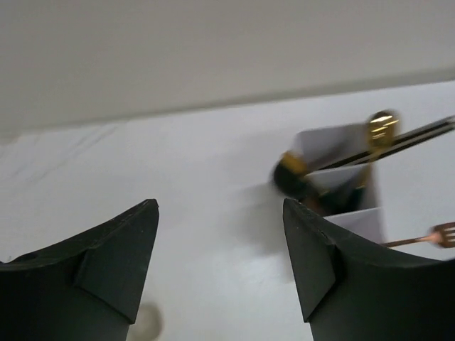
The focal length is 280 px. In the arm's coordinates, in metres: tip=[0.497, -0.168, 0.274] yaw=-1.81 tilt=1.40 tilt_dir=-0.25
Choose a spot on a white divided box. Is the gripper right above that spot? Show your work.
White divided box: pixel (324, 145)
Where the gripper would land: (211, 280)
Offset right in the picture ≈ 0.140 m
Offset up in the picture ≈ 0.149 m
Picture right, in the arm's axes = (cos(yaw), sin(yaw)) = (cos(-1.81), sin(-1.81)) = (-0.237, -0.972)
Picture up, in the arm's axes = (-sin(yaw), cos(yaw)) = (0.972, -0.237)
Move = offset right × picture right + offset up × picture up = 0.140 × (-0.237, -0.972) + 0.149 × (0.972, -0.237) = (0.112, -0.171) m
Goal = tip + move = (0.497, -0.168) + (0.112, -0.171) = (0.609, -0.339) m
Distance to move = √(0.112² + (-0.171)²) = 0.204 m
Lined up (within 0.02 m)? 0.204 ≥ 0.02, so no
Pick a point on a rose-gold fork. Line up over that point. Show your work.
Rose-gold fork: pixel (441, 236)
Where the gripper would land: (211, 280)
Offset right in the picture ≈ 0.254 m
Offset up in the picture ≈ 0.031 m
Picture right, in the arm's axes = (cos(yaw), sin(yaw)) = (cos(-1.81), sin(-1.81)) = (-0.237, -0.972)
Picture up, in the arm's axes = (-sin(yaw), cos(yaw)) = (0.972, -0.237)
Move = offset right × picture right + offset up × picture up = 0.254 × (-0.237, -0.972) + 0.031 × (0.972, -0.237) = (-0.030, -0.254) m
Goal = tip + move = (0.497, -0.168) + (-0.030, -0.254) = (0.467, -0.422) m
Distance to move = √((-0.030)² + (-0.254)²) = 0.256 m
Lined up already (within 0.02 m)? 0.256 ≥ 0.02, so no
